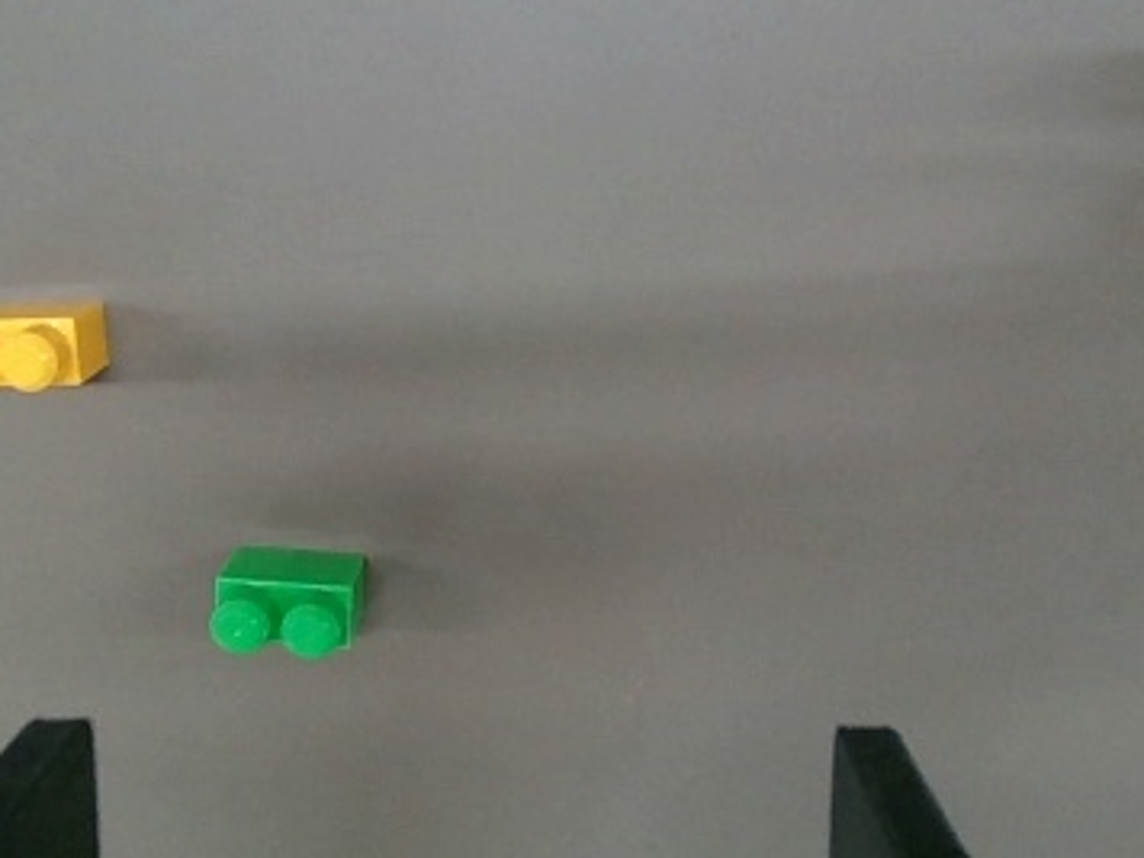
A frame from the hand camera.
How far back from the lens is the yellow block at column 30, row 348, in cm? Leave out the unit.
53.3
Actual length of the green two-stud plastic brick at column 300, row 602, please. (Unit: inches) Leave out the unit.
2.6
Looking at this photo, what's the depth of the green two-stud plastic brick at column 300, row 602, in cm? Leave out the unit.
56.5
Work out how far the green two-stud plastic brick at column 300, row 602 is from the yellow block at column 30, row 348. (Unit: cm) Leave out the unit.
16.3
